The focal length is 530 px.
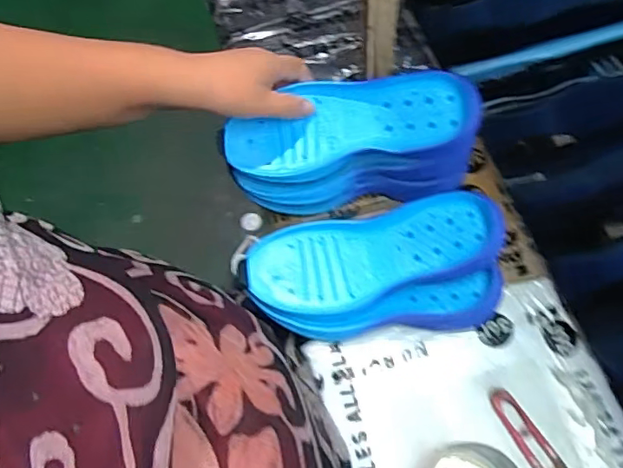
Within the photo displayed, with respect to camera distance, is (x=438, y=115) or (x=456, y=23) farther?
(x=456, y=23)

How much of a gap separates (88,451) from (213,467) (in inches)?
3.97

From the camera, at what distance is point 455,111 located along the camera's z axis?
0.467 metres

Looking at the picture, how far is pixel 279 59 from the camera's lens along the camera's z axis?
0.483 m

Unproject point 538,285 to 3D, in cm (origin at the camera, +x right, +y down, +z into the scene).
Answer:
(21.6, 4.9, 49.8)

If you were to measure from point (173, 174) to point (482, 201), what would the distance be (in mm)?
1043

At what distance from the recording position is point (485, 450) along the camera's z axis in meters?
0.404

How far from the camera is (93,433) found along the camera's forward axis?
0.216 meters

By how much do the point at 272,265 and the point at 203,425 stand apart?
207mm

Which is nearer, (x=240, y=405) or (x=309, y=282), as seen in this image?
(x=240, y=405)

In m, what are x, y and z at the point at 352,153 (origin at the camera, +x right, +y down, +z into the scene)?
(0.038, -0.073, 0.476)

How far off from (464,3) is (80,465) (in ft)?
2.330

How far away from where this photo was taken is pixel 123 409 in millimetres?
228

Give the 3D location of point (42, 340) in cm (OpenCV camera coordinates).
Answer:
(-10.6, 4.2, 21.3)

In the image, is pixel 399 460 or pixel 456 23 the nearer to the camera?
pixel 399 460

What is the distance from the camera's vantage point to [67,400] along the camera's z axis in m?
0.210

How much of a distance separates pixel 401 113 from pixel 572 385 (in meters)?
0.283

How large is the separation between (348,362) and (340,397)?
0.031 metres

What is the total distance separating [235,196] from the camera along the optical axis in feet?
4.420

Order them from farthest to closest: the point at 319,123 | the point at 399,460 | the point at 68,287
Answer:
1. the point at 319,123
2. the point at 399,460
3. the point at 68,287

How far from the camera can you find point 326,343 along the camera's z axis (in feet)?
1.623

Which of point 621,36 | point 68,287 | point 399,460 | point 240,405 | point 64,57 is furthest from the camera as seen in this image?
point 621,36

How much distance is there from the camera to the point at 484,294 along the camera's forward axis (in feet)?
1.563
